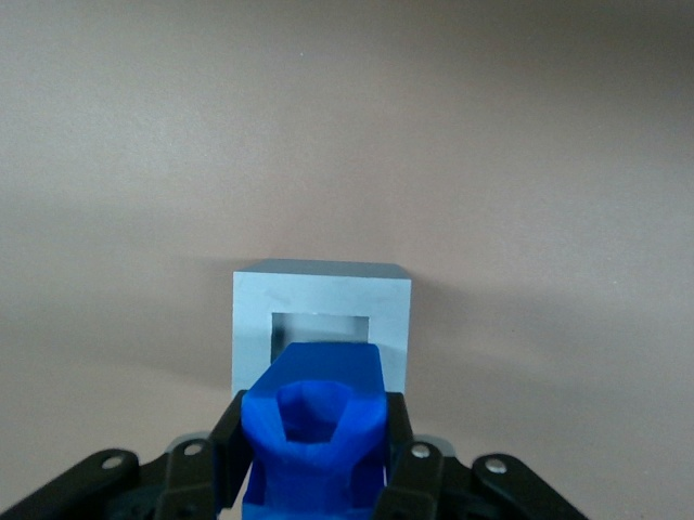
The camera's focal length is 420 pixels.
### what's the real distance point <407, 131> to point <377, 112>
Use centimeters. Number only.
2.4

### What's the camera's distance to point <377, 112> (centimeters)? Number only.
28.0

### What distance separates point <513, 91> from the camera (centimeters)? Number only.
27.9

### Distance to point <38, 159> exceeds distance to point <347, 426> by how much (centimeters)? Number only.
16.0

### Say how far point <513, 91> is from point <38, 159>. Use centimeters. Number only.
32.6

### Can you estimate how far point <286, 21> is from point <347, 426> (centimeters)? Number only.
26.0

